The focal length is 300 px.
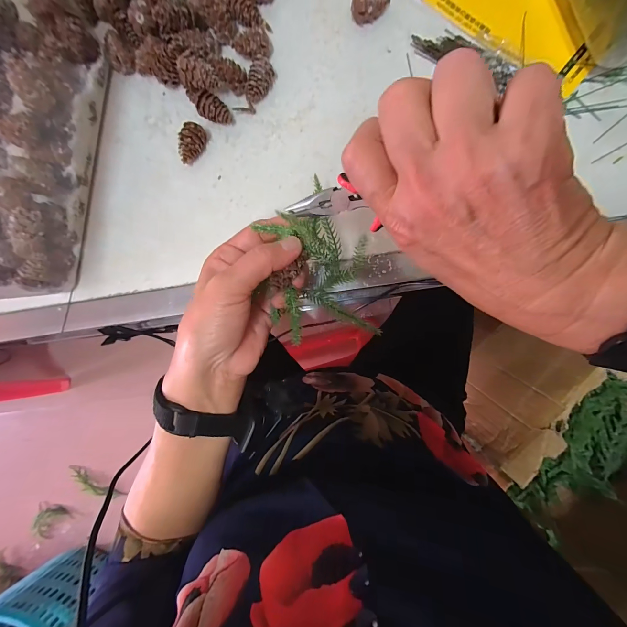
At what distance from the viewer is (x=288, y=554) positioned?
18.9cm

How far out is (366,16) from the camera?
0.893ft

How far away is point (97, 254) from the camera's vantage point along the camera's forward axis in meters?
0.312

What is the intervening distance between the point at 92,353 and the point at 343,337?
965 millimetres

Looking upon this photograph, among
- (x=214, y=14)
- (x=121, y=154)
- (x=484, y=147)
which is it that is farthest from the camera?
(x=121, y=154)

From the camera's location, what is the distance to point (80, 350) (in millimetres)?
1080

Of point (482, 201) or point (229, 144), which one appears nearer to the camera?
point (482, 201)

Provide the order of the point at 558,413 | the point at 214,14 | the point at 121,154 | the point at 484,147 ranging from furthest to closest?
the point at 558,413 > the point at 121,154 > the point at 214,14 > the point at 484,147

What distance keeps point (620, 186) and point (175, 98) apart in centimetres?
43.3

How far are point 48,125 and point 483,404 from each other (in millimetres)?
815

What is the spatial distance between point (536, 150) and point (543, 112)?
15 mm

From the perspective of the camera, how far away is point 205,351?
0.625 feet

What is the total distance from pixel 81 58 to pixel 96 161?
0.283 feet

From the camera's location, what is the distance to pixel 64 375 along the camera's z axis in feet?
3.632

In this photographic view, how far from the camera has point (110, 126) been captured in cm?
30.6

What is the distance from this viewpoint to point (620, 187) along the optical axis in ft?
0.896

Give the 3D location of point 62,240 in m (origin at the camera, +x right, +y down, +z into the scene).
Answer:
(-0.244, -0.071, 0.290)

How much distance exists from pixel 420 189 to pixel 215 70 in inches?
9.98

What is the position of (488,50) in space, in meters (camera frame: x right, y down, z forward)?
(0.159, -0.238, 0.270)

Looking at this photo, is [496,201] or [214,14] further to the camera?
[214,14]

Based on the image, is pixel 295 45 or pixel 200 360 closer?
pixel 200 360

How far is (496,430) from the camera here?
1.990 ft

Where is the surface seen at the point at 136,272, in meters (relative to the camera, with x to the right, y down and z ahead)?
(-0.183, -0.043, 0.309)
